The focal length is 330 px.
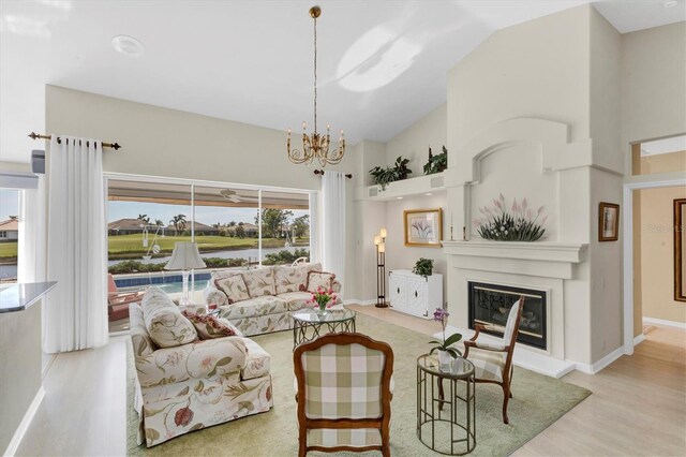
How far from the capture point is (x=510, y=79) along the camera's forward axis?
4254 millimetres

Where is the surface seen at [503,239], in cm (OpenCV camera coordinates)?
(202, 14, 421)

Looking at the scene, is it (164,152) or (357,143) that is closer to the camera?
(164,152)

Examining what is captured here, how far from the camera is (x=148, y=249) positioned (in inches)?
204

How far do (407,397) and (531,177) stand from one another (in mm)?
2930

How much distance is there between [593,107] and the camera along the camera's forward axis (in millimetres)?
3604

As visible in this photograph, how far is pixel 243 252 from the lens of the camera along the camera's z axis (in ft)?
20.0

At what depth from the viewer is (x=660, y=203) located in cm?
512

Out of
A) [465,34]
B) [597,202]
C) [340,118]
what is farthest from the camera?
[340,118]

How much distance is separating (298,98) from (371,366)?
4559mm

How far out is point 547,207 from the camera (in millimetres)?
3906

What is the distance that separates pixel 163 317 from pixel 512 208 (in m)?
4.02

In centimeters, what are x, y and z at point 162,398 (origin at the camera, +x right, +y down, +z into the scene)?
(-131, 124, 242)

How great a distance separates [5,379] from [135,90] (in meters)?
3.83

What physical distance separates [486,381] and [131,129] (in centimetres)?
547

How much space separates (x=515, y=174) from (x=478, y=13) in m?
2.01

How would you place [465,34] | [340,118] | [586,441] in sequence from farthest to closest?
[340,118], [465,34], [586,441]

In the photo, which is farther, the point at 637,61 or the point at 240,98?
the point at 240,98

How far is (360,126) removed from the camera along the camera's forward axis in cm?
643

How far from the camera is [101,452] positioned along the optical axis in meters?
2.35

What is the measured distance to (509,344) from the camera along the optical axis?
2656mm

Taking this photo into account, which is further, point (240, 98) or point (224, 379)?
point (240, 98)

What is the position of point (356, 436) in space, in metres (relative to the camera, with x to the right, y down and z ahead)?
(0.08, 1.18, 1.89)
